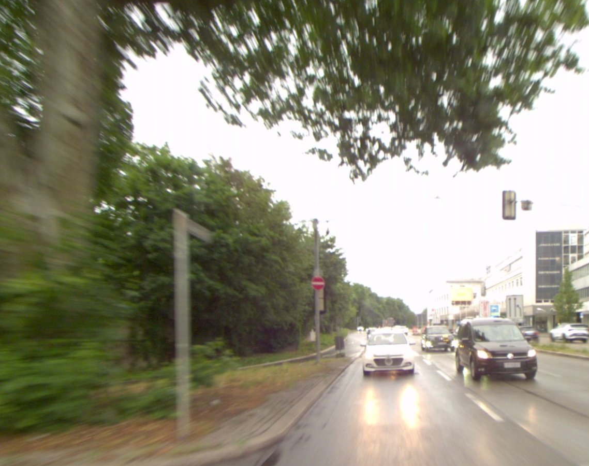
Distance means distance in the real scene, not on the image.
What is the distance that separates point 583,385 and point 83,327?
36.8ft

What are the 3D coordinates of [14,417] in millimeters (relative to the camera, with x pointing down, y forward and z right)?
(2600, 7001, -3831)

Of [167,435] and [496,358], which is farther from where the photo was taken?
[496,358]

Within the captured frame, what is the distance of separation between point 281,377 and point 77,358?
844 centimetres

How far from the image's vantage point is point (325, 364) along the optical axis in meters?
19.8

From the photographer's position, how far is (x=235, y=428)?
24.1ft

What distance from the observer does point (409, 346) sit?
16195 mm

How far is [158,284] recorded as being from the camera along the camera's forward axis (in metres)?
23.2

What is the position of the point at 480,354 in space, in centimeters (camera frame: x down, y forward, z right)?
(333, 1230, 527)

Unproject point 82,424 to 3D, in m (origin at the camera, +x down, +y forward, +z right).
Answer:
(3.06, 7.73, -3.30)

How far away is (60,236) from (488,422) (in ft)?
23.1

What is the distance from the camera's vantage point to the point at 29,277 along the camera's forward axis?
7599mm

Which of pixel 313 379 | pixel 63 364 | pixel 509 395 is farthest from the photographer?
pixel 313 379

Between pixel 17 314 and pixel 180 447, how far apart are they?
2827 mm

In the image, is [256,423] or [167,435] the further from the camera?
[256,423]

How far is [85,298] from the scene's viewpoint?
7068 mm

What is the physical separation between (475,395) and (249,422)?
5.36 m

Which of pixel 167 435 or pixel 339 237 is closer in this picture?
pixel 167 435

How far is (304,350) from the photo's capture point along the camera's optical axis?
3521 cm

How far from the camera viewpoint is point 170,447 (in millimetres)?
6338

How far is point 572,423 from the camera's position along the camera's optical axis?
21.4 feet

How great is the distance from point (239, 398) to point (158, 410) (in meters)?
3.43

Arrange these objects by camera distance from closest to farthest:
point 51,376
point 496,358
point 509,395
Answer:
point 51,376 < point 509,395 < point 496,358
